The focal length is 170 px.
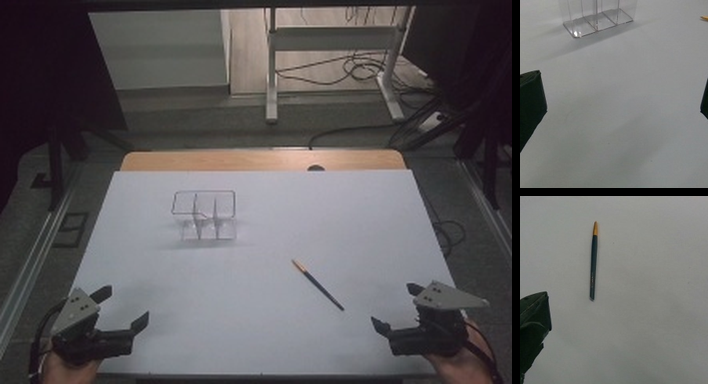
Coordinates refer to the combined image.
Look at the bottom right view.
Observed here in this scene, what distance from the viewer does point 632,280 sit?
8.57 inches

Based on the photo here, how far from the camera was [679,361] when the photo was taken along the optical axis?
16.2cm

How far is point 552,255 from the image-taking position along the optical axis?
0.24 meters

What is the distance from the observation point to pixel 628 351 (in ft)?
0.55

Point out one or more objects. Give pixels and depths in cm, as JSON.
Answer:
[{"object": "pencil", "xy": [593, 262], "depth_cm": 22.9}]

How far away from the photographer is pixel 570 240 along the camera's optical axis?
0.26 m

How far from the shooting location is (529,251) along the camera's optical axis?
0.24m

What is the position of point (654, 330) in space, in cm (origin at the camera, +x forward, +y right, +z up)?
(18.0, 4.4, -4.4)

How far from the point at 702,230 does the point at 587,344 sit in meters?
0.25

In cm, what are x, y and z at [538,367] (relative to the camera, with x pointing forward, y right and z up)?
(15.9, -7.0, -7.3)

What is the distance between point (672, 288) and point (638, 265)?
55 mm

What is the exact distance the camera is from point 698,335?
0.581 feet

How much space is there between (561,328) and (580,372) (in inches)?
1.97

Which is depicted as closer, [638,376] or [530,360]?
[530,360]

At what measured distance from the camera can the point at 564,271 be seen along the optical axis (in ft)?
0.74

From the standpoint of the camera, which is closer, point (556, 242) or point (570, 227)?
point (556, 242)

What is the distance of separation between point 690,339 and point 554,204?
0.32m
